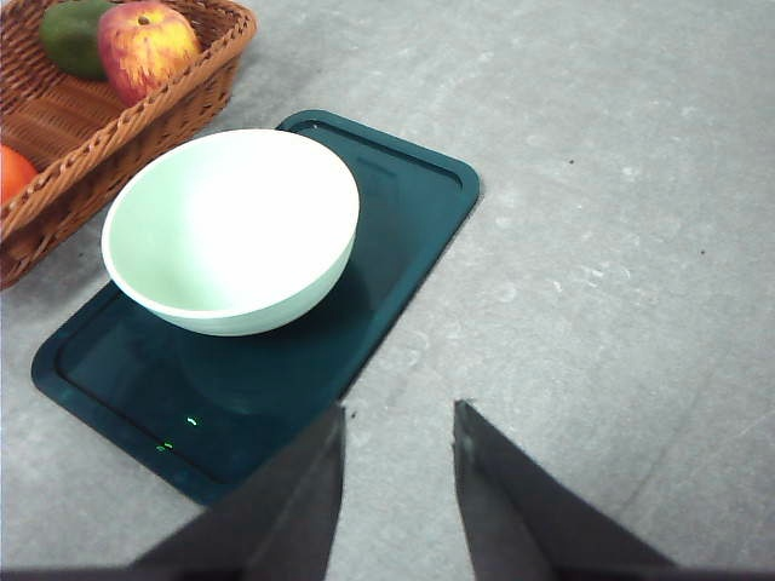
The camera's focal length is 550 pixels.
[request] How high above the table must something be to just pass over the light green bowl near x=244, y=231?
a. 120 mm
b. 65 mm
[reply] b.
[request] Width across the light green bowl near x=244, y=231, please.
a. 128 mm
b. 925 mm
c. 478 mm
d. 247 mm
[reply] a.
